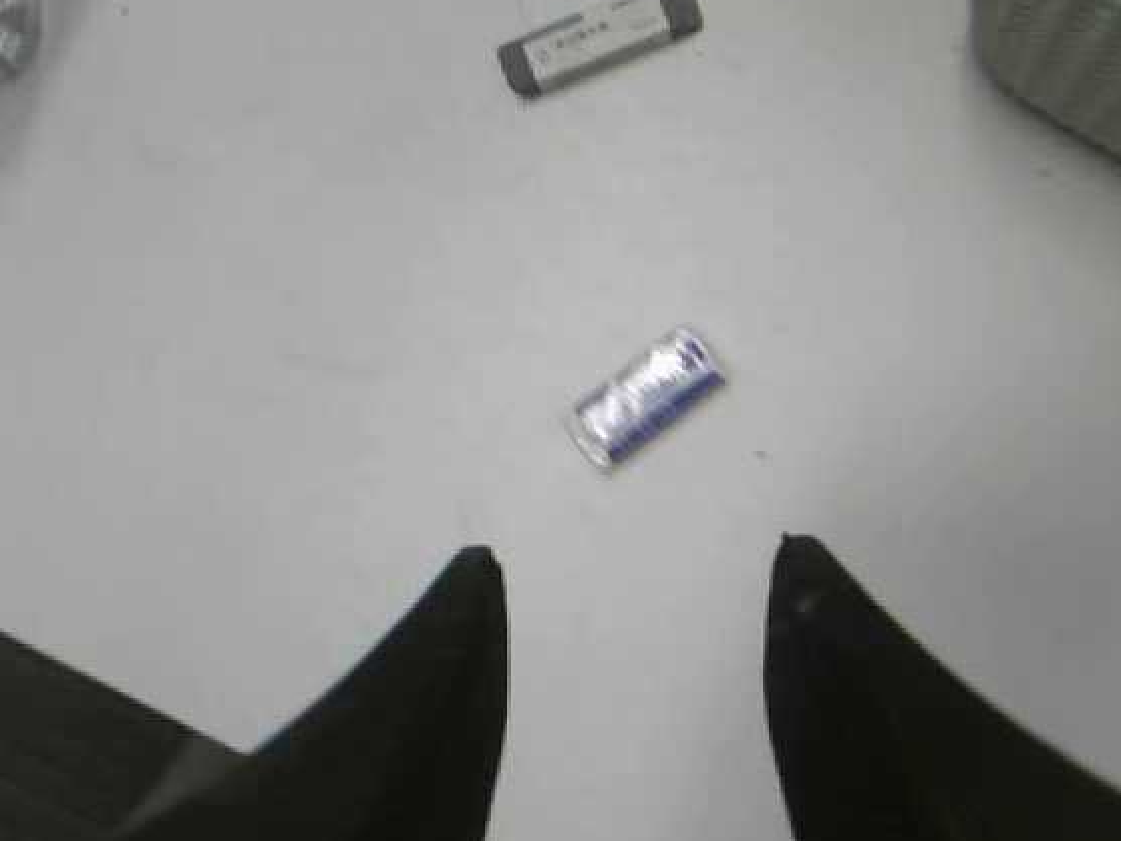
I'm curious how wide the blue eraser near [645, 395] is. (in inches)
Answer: 0.9 in
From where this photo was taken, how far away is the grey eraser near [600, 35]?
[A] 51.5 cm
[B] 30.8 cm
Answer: [B] 30.8 cm
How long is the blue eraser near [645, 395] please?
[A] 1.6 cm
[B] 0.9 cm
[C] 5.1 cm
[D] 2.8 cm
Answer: [C] 5.1 cm
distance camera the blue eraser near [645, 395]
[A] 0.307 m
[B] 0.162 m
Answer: [A] 0.307 m
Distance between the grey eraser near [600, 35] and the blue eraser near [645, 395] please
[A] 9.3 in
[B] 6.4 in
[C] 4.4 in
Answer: [C] 4.4 in
